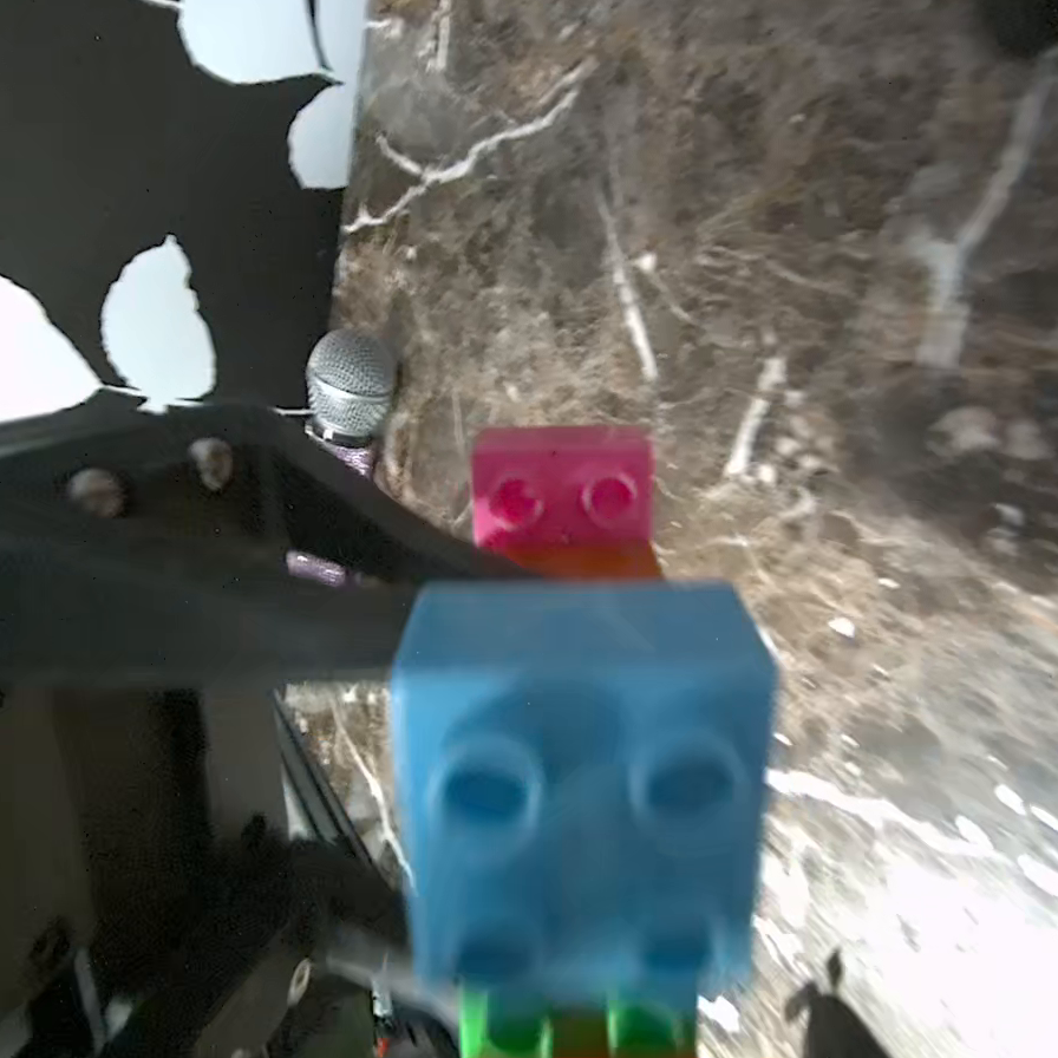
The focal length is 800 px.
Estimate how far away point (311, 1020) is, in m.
0.185
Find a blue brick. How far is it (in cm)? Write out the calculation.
Pixel: (576, 700)
Opposite edges: (398, 790), (763, 797)
Apparent span = √((763 - 398)² + (797 - 790)²) = 365 px
Real span ≈ 3.3 cm
Distance = focal length · real span / apparent span = 800 · 3.3 / 365 = 7.2 cm
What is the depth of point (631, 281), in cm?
30.9
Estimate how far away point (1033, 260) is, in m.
0.190
